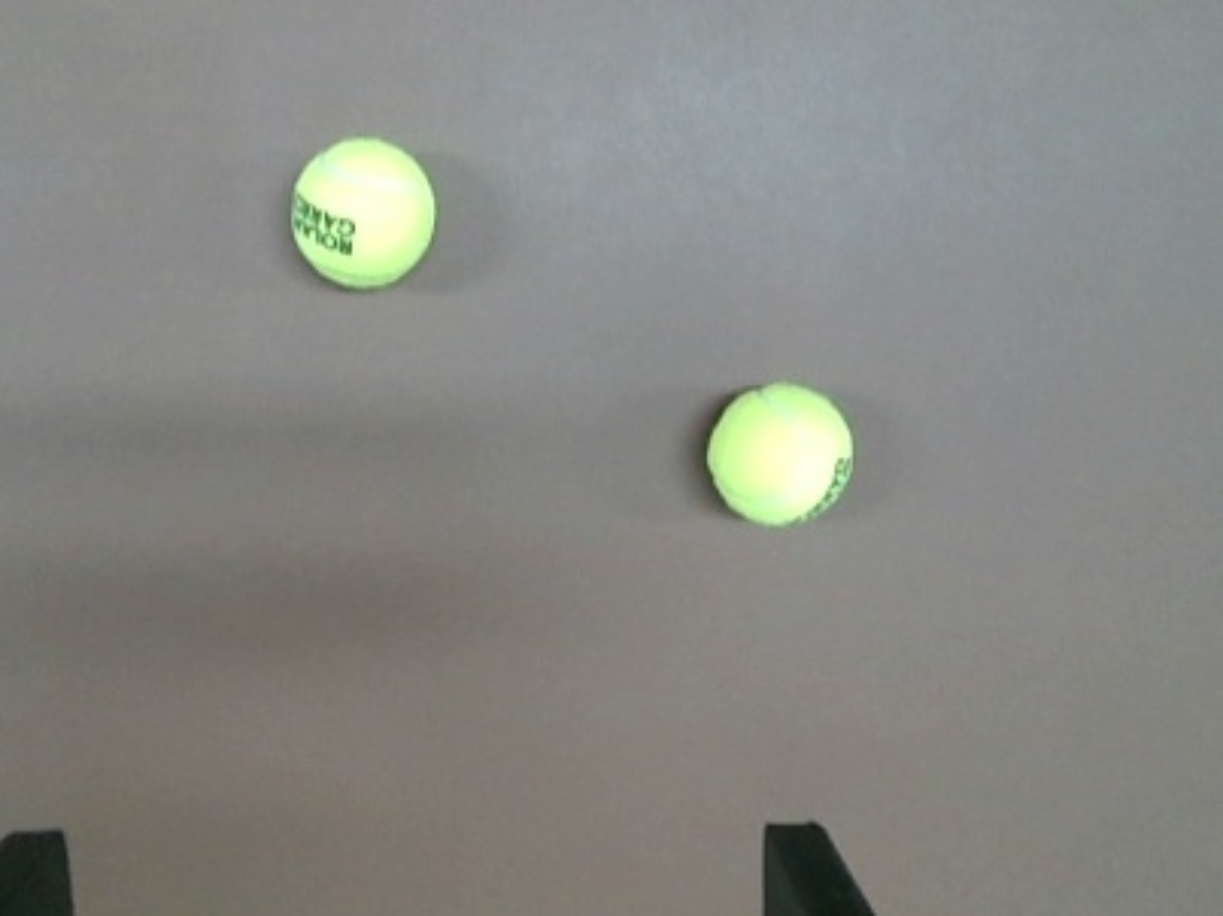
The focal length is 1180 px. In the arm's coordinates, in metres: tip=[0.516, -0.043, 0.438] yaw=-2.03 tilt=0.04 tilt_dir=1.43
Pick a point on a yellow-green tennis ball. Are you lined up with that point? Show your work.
Yellow-green tennis ball: at (362, 195)
Spot straight below the gripper: (503, 424)
Offset right in the picture ≈ -0.060 m
Offset up in the picture ≈ 0.112 m
Picture right, in the arm's axes = (cos(yaw), sin(yaw)) = (cos(-2.03), sin(-2.03)) = (-0.443, -0.896)
Picture up, in the arm's axes = (-sin(yaw), cos(yaw)) = (0.896, -0.443)
Move = offset right × picture right + offset up × picture up = -0.060 × (-0.443, -0.896) + 0.112 × (0.896, -0.443) = (0.127, 0.004) m
Goal = tip + move = (0.516, -0.043) + (0.127, 0.004) = (0.643, -0.039) m
Distance to move = √(0.127² + 0.004²) = 0.127 m
Lined up (within 0.02 m)? 0.127 ≥ 0.02, so no
